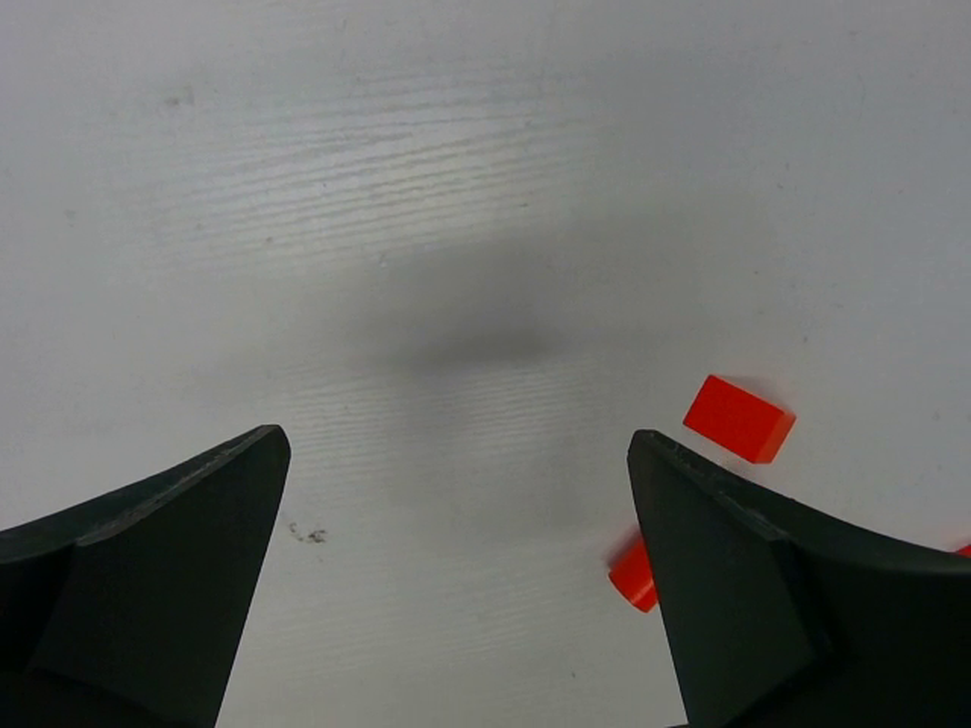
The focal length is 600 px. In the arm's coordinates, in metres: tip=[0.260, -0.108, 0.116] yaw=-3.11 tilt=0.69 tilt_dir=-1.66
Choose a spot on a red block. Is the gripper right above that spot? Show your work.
Red block: pixel (739, 417)
Going straight down, the gripper lands at: (443, 365)
Gap right in the image ≈ 0.124 m
Gap up in the image ≈ -0.022 m
Image right, in the arm's axes = (cos(yaw), sin(yaw)) = (cos(-3.11), sin(-3.11)) = (-1.000, -0.032)
Image up, in the arm's axes = (-sin(yaw), cos(yaw)) = (0.032, -1.000)
Move = gap right × image right + gap up × image up = 0.124 × (-1.000, -0.032) + (-0.022) × (0.032, -1.000) = (-0.125, 0.018) m
New position = tip + move = (0.260, -0.108) + (-0.125, 0.018) = (0.135, -0.090) m
Length of the move = √((-0.125)² + 0.018²) = 0.126 m
Lined up (within 0.02 m)? 0.126 ≥ 0.02, so no
